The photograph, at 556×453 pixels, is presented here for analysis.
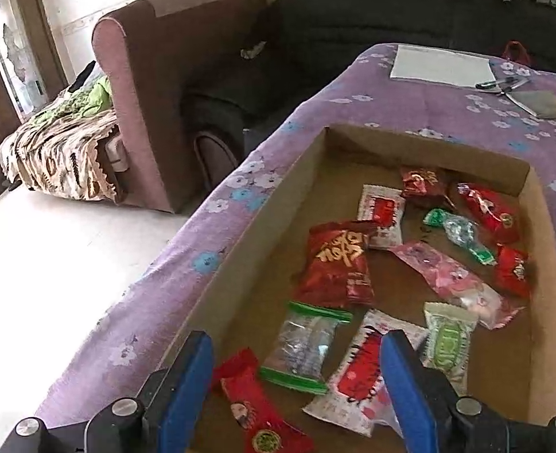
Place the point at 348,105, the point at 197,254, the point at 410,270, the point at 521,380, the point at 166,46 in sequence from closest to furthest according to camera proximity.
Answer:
the point at 521,380, the point at 410,270, the point at 197,254, the point at 348,105, the point at 166,46

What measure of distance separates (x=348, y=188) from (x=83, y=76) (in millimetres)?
2588

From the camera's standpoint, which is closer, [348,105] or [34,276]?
[348,105]

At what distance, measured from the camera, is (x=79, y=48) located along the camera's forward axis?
2.395 m

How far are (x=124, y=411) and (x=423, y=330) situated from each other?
16.8 cm

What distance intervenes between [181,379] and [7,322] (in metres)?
1.668

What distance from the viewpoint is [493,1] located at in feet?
3.496

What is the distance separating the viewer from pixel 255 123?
50.81 inches

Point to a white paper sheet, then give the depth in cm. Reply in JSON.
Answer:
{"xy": [443, 63], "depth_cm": 55.3}

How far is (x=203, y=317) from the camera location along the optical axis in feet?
0.644

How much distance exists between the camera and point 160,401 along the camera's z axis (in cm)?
7.6

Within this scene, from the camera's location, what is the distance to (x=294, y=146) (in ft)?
1.194

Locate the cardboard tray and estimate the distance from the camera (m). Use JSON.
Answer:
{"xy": [552, 235], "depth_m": 0.195}

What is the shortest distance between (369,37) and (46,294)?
1789mm

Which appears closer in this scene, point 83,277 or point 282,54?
point 83,277

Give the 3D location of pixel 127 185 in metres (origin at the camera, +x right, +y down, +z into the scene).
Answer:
(-0.687, -0.192, 1.505)

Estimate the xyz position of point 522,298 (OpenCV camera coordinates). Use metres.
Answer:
(0.169, 0.048, 0.199)

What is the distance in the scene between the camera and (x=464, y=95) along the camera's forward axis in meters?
0.460

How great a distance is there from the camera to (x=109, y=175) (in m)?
1.458
